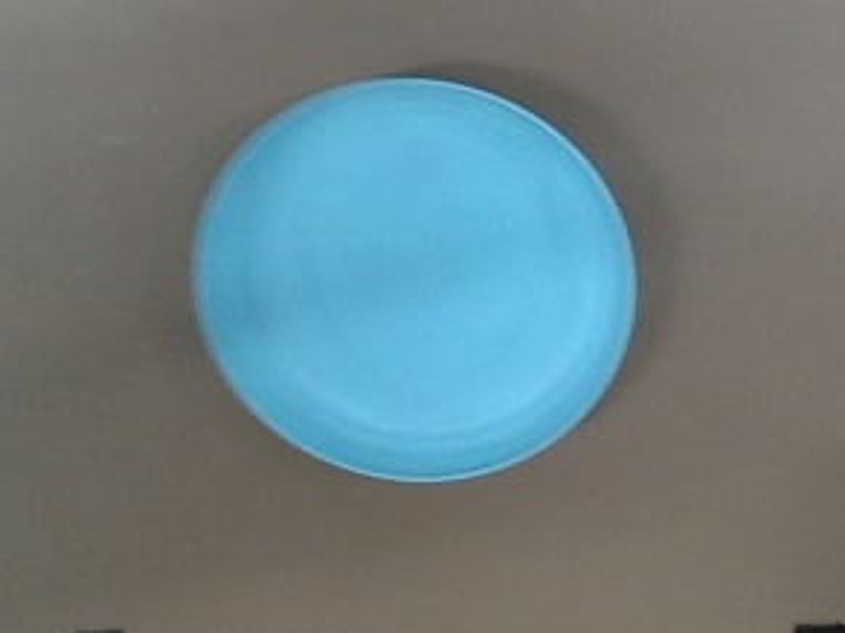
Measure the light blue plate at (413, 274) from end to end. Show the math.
Physical size ≈ 20.6 cm
Endpoints: (196, 280), (634, 280)
Apparent size = 634 − 196 = 438 px
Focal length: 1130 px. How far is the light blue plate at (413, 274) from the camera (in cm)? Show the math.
Depth = focal length × physical size ÷ apparent size = 1130 × 20.6 ÷ 438 = 53.1 cm
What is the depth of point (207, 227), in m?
0.518
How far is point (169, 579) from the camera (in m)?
0.597
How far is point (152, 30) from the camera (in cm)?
49.8
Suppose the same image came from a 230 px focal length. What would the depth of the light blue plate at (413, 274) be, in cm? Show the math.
Depth = focal length × physical size ÷ apparent size = 230 × 20.6 ÷ 438 = 10.8 cm
